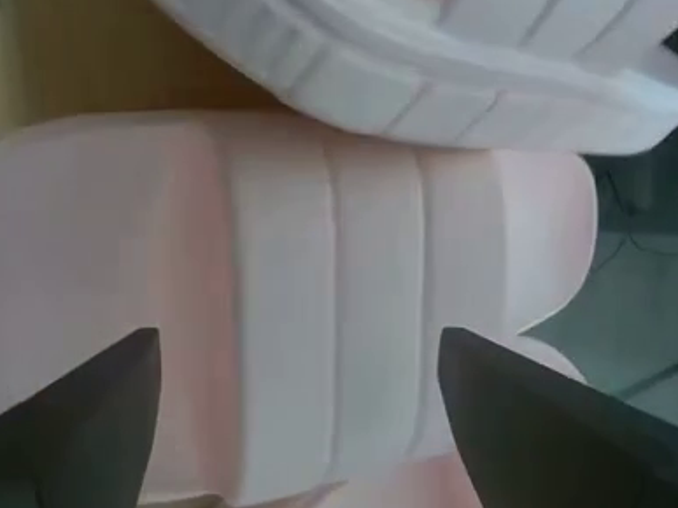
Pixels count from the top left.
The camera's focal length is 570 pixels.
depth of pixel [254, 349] Roughly 0.149 m.
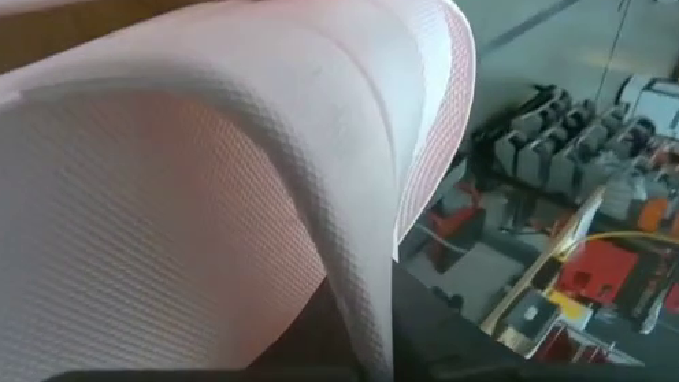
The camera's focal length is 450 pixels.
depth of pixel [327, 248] Roughly 0.077 m.
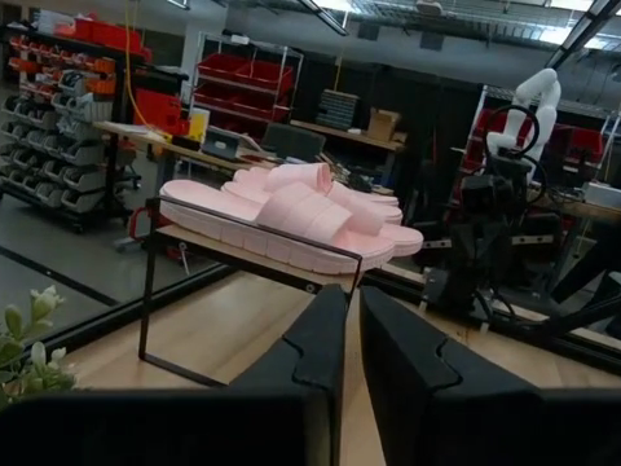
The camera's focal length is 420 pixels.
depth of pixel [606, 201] Roughly 2.230 m.
